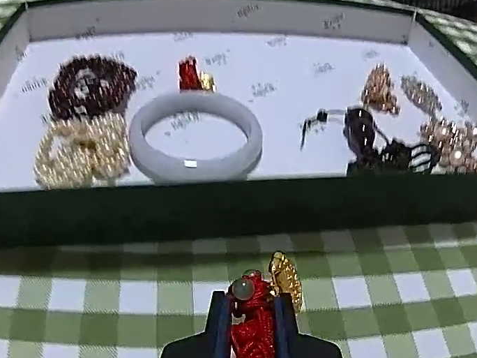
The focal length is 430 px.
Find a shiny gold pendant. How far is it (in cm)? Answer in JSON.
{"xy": [285, 278], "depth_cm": 13.3}
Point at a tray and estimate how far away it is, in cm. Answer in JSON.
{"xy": [293, 60], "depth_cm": 30.3}
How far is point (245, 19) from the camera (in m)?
0.32
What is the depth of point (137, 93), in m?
0.25
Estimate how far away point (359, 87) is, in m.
0.29
